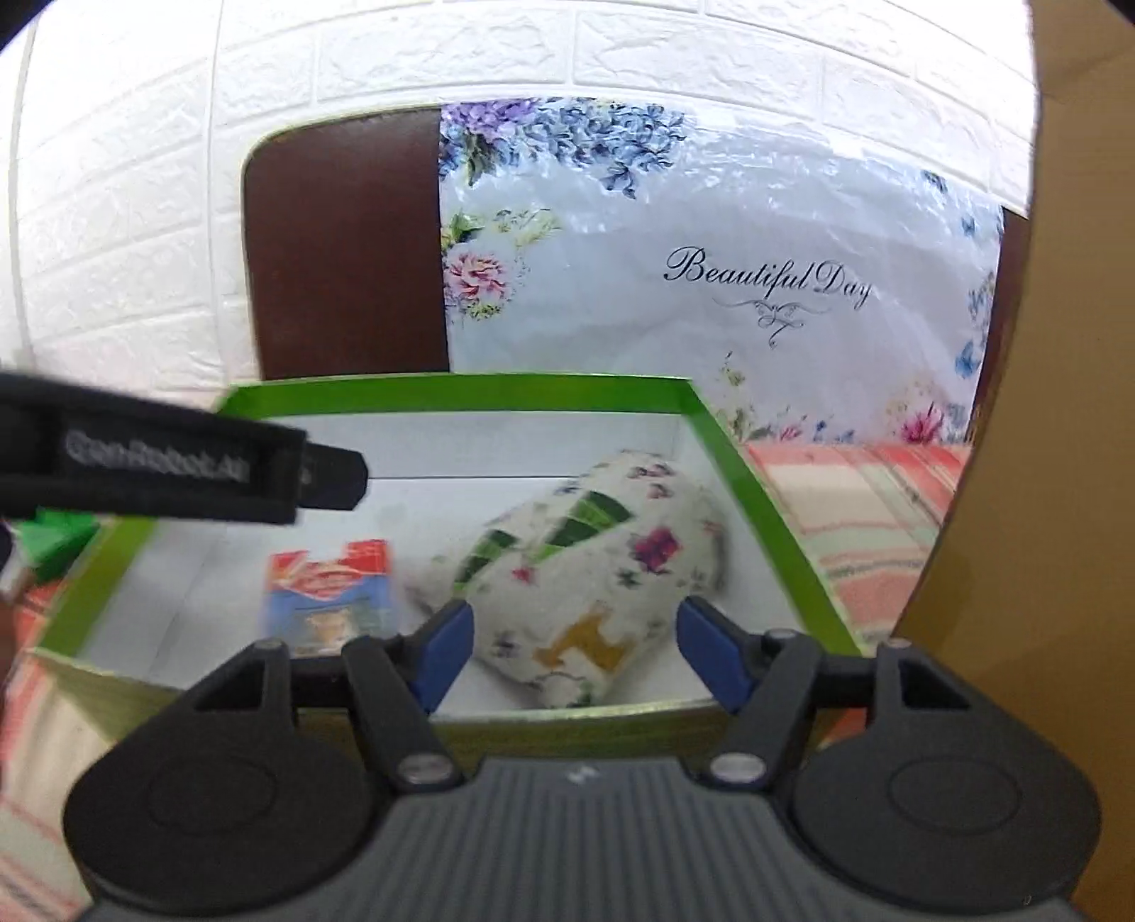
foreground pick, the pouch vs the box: the pouch
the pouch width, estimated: 7.9 centimeters
